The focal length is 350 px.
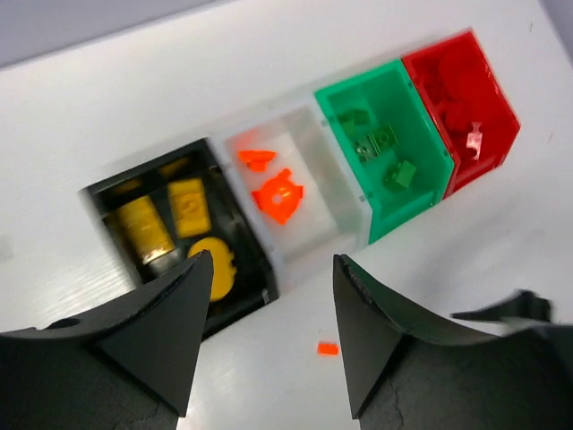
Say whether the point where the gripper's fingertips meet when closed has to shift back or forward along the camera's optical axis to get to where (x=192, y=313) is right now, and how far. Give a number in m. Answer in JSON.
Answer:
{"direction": "back", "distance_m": 0.029}

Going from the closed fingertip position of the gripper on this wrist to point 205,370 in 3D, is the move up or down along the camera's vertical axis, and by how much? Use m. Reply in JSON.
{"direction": "down", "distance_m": 0.151}

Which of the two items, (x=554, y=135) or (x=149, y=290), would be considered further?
(x=554, y=135)

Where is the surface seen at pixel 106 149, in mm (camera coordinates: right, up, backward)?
(-197, 75, -384)

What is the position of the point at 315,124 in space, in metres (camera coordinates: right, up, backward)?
(0.032, 0.098, -0.372)

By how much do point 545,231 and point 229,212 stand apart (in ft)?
1.590

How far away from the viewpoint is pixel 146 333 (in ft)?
0.270

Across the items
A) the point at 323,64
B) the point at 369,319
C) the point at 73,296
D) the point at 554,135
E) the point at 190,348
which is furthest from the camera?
the point at 554,135

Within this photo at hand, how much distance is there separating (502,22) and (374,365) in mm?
671

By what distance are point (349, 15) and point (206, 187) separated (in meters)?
0.318

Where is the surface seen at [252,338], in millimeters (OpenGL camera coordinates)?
(-37, -138, -401)

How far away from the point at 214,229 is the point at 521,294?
0.293 meters

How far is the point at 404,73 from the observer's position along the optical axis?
400 millimetres

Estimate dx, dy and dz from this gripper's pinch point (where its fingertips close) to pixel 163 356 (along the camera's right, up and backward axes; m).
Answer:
(-0.027, -0.020, 0.056)

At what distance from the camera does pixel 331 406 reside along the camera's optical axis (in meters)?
0.415

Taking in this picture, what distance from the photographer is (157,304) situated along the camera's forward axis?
8.9cm

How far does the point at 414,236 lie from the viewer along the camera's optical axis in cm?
47.0

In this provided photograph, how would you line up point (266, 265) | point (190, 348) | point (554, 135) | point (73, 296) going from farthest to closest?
point (554, 135), point (73, 296), point (266, 265), point (190, 348)

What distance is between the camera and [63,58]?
38.1 cm

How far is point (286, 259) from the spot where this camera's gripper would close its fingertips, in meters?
0.271

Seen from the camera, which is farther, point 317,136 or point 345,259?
point 317,136

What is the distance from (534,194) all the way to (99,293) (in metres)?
0.612

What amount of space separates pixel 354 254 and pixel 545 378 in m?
0.418

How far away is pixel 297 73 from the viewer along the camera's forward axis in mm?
453

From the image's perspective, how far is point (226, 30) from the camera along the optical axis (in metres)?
0.434

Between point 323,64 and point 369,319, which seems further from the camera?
point 323,64

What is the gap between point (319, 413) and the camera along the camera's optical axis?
410 millimetres
